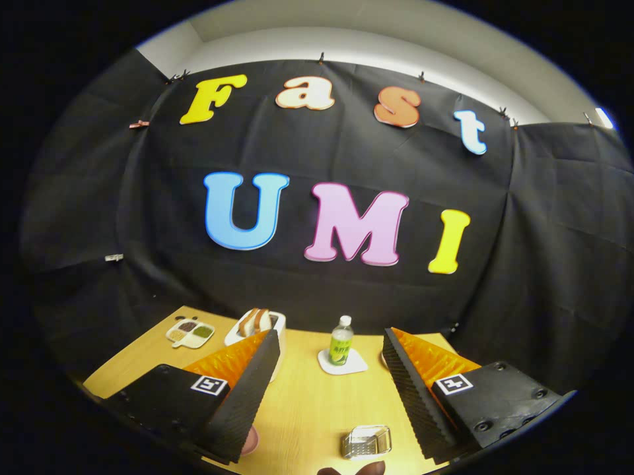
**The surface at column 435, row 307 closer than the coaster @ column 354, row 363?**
No

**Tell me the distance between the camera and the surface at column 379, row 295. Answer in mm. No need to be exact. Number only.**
885

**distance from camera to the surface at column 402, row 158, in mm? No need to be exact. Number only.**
813

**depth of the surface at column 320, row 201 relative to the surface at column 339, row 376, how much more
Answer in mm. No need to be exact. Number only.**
302

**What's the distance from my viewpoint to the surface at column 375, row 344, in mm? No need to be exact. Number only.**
692

